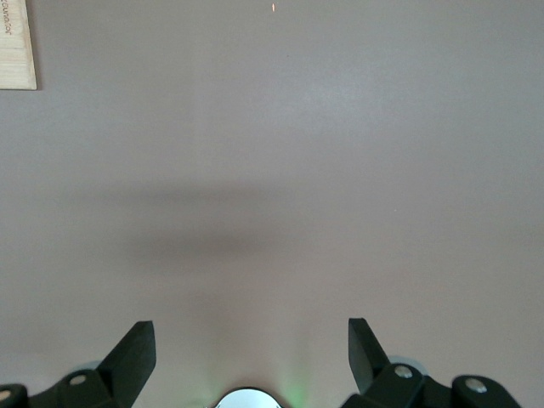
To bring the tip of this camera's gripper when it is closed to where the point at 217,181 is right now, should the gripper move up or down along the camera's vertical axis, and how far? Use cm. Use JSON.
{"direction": "up", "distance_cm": 10.4}

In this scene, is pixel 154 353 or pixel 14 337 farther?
pixel 14 337

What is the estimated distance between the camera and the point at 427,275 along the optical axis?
25.05 inches

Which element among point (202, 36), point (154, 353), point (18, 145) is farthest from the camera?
point (18, 145)

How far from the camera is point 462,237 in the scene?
2.031ft

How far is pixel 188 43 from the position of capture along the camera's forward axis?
22.01 inches

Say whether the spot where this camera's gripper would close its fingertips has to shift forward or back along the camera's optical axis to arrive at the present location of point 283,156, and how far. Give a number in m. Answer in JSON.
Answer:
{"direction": "forward", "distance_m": 0.431}

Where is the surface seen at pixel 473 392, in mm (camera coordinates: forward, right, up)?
(92, 56, -53)

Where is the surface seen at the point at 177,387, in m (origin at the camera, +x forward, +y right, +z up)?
(0.699, -0.208, -0.390)

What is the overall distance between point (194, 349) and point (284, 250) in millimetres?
287

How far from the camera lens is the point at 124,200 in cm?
61.7

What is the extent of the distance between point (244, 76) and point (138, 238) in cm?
36.2

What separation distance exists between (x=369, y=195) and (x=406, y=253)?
5.39 inches

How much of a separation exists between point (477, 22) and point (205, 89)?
0.47 m

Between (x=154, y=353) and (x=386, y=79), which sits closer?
(x=154, y=353)

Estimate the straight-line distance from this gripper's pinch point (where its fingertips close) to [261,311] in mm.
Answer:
519

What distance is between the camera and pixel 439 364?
67.5 cm

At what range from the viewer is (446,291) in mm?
642

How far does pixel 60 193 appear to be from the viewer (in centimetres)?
61.6

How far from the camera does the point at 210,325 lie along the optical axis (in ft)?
2.19

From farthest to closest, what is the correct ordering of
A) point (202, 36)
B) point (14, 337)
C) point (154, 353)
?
point (14, 337) → point (202, 36) → point (154, 353)

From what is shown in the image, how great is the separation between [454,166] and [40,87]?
2.473ft

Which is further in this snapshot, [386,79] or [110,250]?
[110,250]

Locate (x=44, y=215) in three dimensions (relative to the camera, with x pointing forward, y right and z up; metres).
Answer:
(0.625, -0.440, -0.019)

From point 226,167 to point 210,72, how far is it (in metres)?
0.17

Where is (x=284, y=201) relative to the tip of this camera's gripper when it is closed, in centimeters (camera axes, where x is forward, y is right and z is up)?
(44.8, 3.0, 6.6)

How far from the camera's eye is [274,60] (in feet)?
1.84
